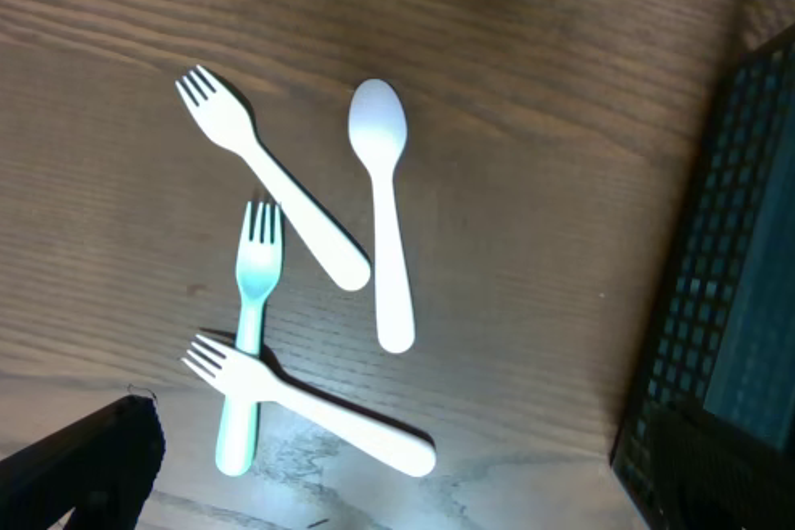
For the TCP to aim directly at the spoon at pixel column 377, row 110, the required in-plane correction is 1.1 cm left and 0.6 cm up.
From the fingertips, the distance to the fork at pixel column 234, row 371 comes to 23.0 cm.
When the dark basket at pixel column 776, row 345 and the white handle at pixel column 337, row 253 are compared by distance to the fingertips, the closer is the white handle.
The spoon at pixel column 377, row 110 lies ahead of the gripper tips, along the gripper axis, by 23.6 cm.
